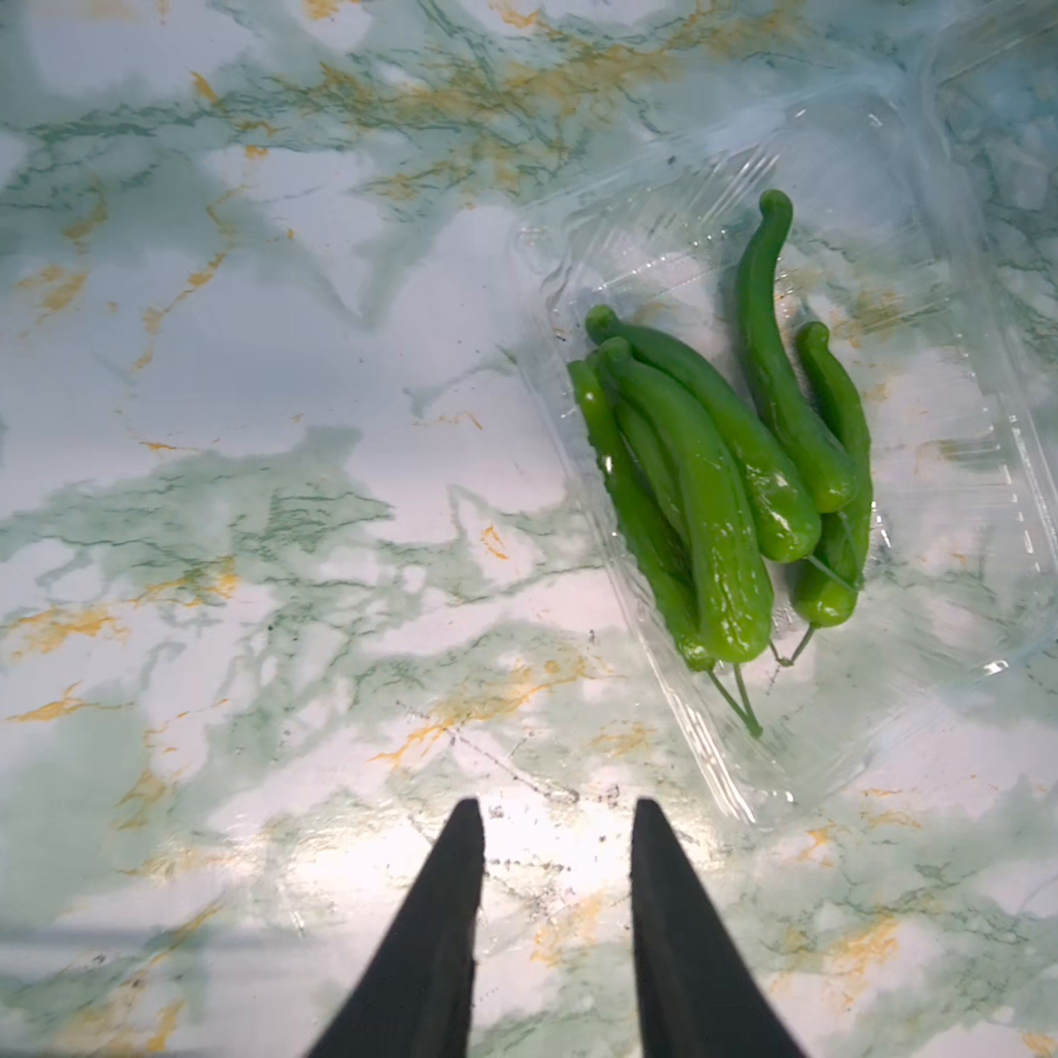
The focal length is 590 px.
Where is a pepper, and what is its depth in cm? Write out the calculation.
Pixel: (819, 457)
Endpoints: (756, 231), (820, 511)
Apparent size = √((820 − 756)² + (511 − 231)²) = 287 px
Physical size ≈ 9.4 cm
Depth = focal length × physical size ÷ apparent size = 590 × 9.4 ÷ 287 = 19.3 cm
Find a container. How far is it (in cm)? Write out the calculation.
Pixel: (637, 240)
Endpoints: (684, 136), (930, 720)
Apparent size = √((930 − 684)² + (720 − 136)²) = 634 px
Physical size ≈ 23.1 cm
Depth = focal length × physical size ÷ apparent size = 590 × 23.1 ÷ 634 = 21.5 cm
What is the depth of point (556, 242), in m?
0.203
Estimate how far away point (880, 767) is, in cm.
23.4
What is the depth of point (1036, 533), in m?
0.248
